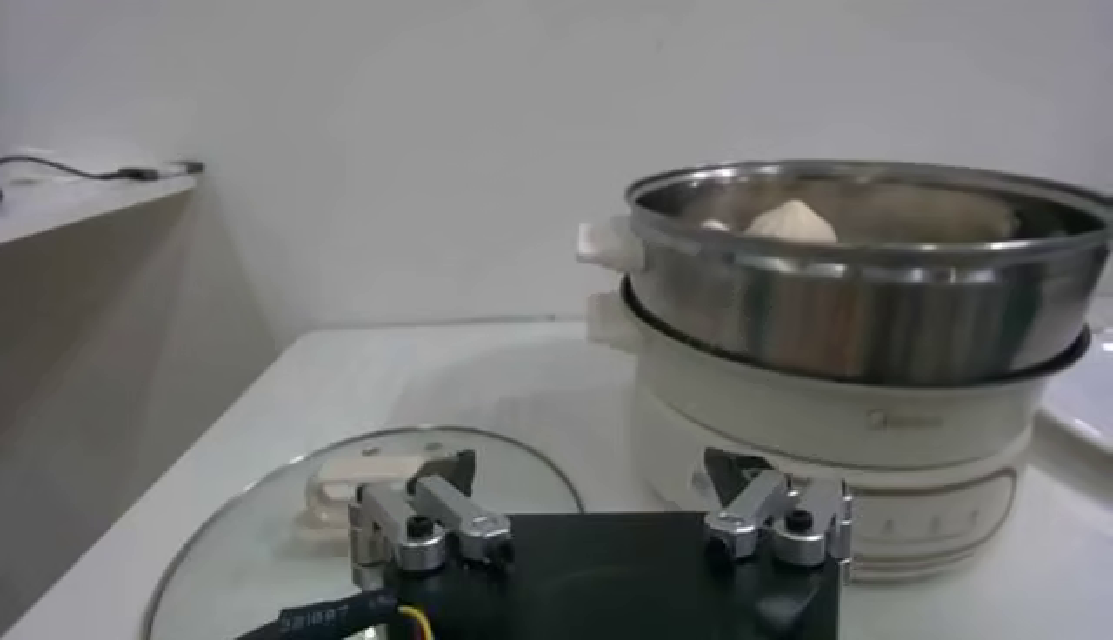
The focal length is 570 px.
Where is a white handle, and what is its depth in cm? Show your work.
Location: (609, 246)
Opposite edges: (578, 244), (640, 244)
Size in the image = 640 - 578 = 62 px
Real size ~ 4.3 cm
Distance from the camera = focal length * real size / size in the image = 570 * 4.3 / 62 = 39.5 cm
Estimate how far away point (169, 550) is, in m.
0.406
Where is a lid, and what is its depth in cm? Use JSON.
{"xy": [261, 562], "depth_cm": 38.9}
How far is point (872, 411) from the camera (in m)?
0.299
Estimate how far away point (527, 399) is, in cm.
57.6
